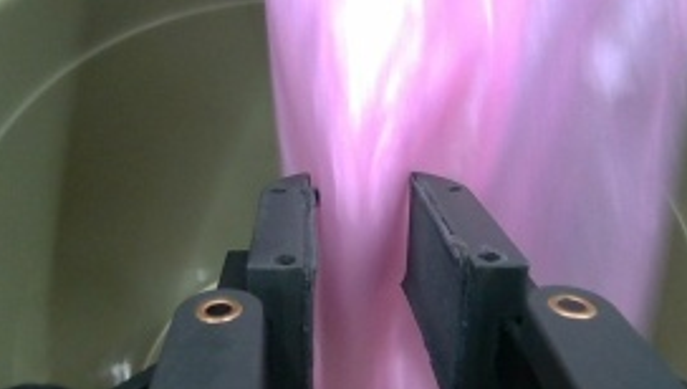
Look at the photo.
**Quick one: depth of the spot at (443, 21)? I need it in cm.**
11.5

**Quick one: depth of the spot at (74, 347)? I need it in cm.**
20.0

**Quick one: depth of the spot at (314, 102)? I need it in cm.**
11.2

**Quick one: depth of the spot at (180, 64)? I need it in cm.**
20.4

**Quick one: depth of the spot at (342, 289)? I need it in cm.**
10.3

